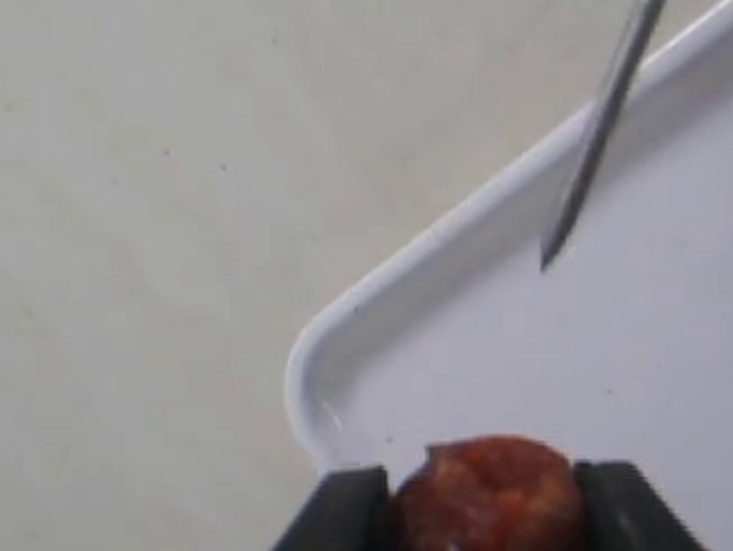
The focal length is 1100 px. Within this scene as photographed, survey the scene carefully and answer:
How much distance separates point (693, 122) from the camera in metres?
0.272

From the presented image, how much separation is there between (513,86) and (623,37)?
3.4cm

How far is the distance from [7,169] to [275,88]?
107 mm

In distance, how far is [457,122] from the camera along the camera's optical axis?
303 millimetres

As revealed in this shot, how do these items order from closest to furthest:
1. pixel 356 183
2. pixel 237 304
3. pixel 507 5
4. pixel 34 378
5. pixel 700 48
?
pixel 700 48, pixel 507 5, pixel 356 183, pixel 237 304, pixel 34 378

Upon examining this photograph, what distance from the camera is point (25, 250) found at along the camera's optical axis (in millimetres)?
382

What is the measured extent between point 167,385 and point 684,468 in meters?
0.168

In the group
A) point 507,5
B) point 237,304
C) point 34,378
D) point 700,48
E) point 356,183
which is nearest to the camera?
point 700,48

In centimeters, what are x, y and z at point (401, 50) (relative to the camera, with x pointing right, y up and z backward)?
(1.0, 6.3, -30.7)

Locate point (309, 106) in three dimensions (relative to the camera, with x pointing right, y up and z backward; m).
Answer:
(-0.017, 0.049, -0.323)

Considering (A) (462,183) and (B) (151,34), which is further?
(B) (151,34)

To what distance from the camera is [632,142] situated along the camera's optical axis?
27.9 centimetres

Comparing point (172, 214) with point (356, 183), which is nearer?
point (356, 183)

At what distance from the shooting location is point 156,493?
378 mm

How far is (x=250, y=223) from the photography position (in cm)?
34.0

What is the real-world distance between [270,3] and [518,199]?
3.71 inches

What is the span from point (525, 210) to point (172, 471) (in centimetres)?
15.5

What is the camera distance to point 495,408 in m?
0.312

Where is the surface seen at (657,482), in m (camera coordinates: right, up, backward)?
(0.079, -0.056, -0.295)

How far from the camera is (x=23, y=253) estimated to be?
0.383 metres

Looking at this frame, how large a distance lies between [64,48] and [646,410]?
212mm

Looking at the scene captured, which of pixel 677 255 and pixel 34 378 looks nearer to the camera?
pixel 677 255

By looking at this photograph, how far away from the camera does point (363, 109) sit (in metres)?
0.316
